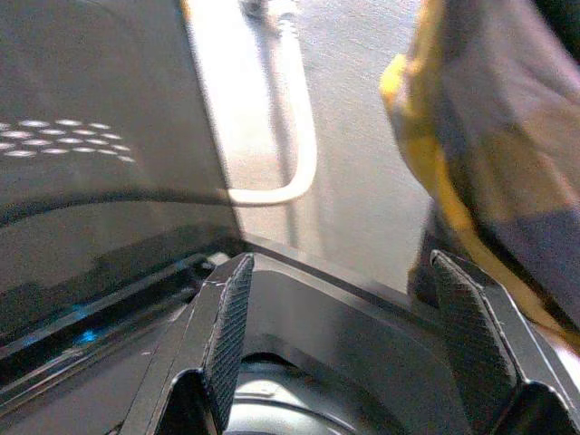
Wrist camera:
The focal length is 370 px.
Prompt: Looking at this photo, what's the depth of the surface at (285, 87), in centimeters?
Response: 60.3 centimeters

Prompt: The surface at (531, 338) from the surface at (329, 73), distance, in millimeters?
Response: 634 millimeters

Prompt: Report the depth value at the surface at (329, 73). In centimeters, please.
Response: 64.2 centimeters

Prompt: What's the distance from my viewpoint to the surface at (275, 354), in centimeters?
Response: 35.7 centimeters

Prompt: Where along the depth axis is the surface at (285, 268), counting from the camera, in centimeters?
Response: 33.1 centimeters

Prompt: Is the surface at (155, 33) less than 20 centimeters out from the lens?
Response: no

